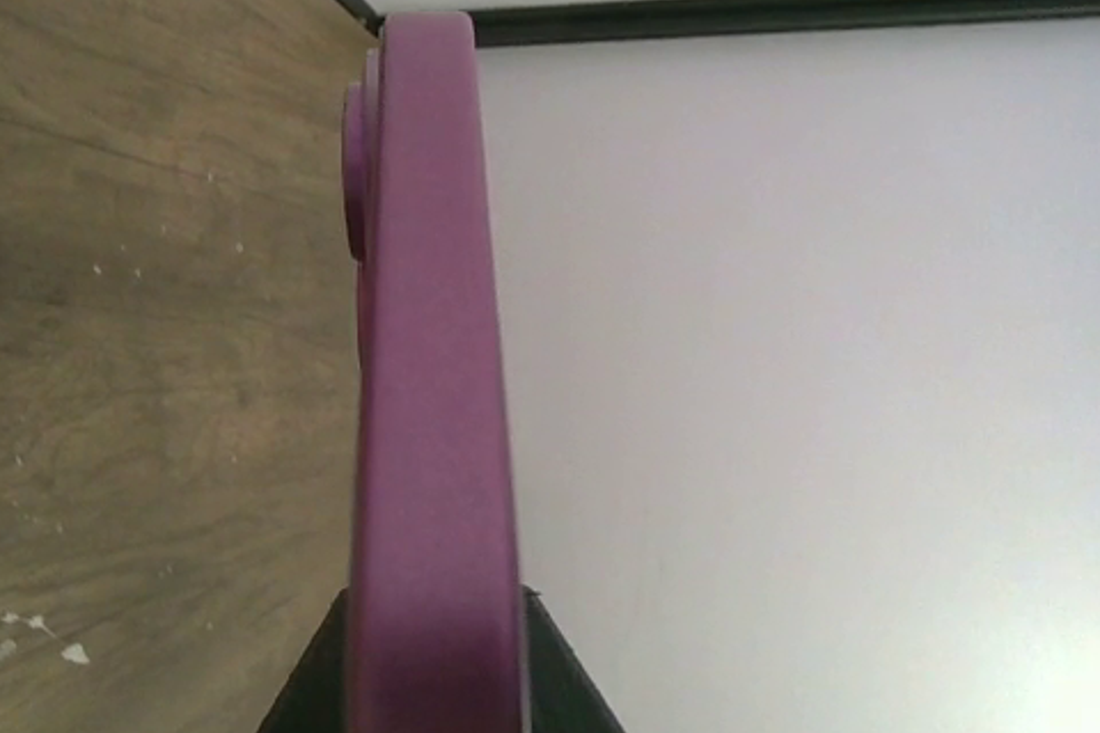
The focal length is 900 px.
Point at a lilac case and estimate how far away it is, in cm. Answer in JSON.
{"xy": [434, 660], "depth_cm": 6.0}
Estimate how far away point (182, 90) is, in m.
0.499
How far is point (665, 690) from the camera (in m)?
0.798
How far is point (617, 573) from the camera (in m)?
0.811
